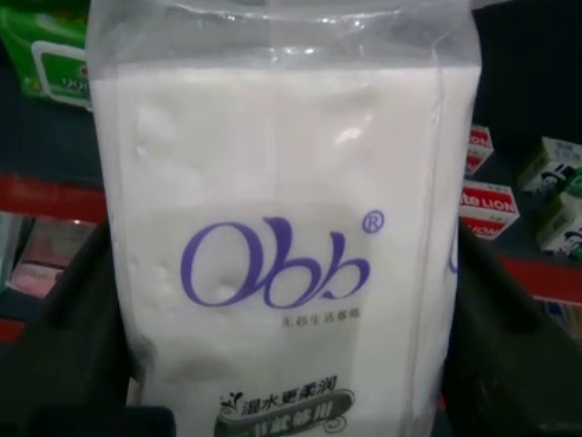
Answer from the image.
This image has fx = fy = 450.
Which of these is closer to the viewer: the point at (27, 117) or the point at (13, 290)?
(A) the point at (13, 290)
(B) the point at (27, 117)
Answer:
B
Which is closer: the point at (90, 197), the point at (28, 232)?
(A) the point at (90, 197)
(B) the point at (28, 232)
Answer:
A
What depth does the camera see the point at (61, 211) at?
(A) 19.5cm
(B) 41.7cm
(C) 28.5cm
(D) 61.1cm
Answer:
B
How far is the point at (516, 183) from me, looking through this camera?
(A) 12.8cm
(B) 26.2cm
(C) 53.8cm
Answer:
C
